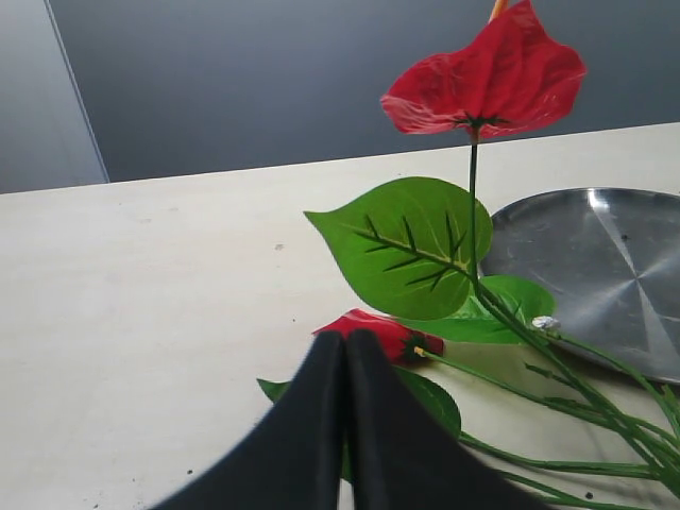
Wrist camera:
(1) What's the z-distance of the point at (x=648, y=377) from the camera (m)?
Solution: 0.339 meters
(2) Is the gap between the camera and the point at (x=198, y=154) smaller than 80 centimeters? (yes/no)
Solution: no
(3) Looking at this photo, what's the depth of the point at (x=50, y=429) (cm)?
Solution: 35.5 centimeters
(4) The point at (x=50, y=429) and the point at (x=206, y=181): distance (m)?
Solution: 0.399 meters
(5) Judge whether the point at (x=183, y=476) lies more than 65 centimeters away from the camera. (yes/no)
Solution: no
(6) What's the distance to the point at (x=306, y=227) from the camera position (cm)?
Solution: 56.7 centimeters
